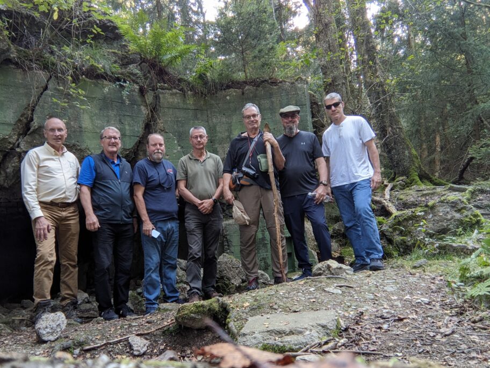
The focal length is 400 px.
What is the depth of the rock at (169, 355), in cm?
283.8
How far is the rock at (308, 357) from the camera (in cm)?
246.3
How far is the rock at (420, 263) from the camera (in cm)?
492.8
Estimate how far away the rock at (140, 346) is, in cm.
352.9
